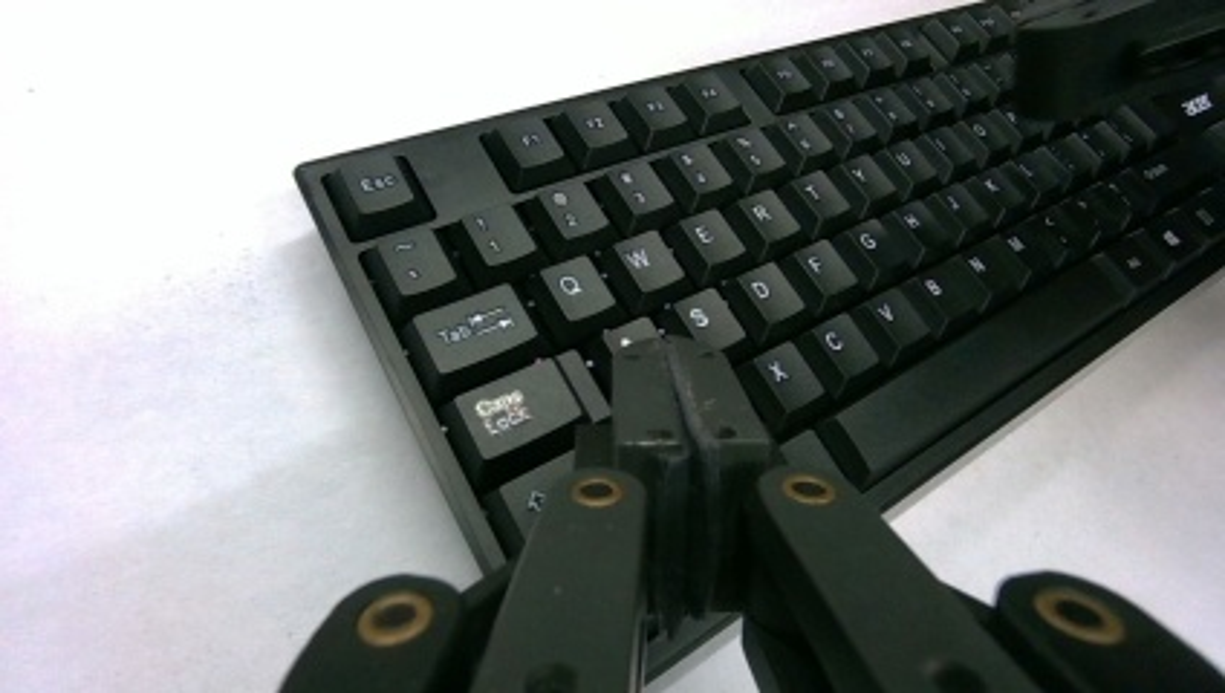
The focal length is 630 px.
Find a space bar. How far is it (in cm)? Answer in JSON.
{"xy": [894, 423], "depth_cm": 14.2}
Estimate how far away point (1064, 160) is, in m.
0.202
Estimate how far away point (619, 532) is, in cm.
6.4
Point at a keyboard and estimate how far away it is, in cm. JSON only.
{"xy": [801, 206], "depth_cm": 16.5}
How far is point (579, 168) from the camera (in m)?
0.157
